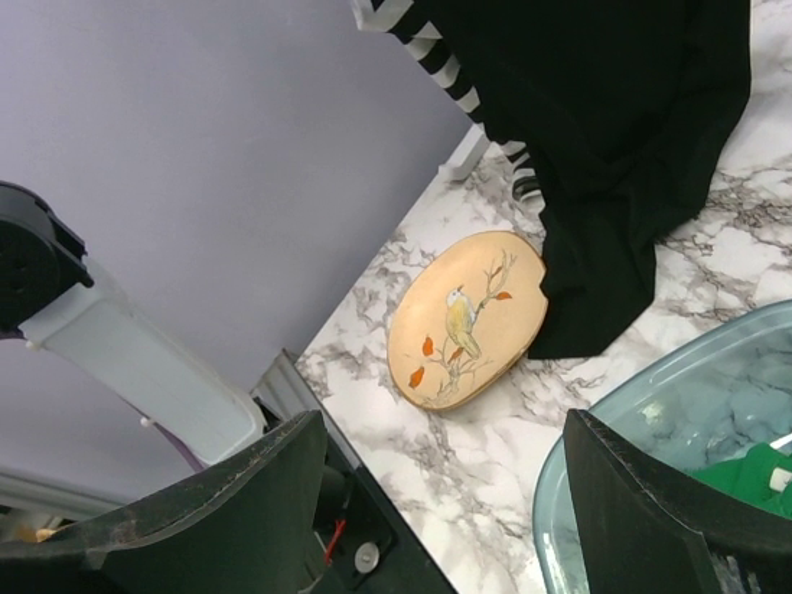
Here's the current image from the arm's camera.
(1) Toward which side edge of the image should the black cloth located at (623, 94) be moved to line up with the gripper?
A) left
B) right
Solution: A) left
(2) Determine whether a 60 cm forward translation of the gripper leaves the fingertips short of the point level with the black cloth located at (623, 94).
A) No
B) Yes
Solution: A) No
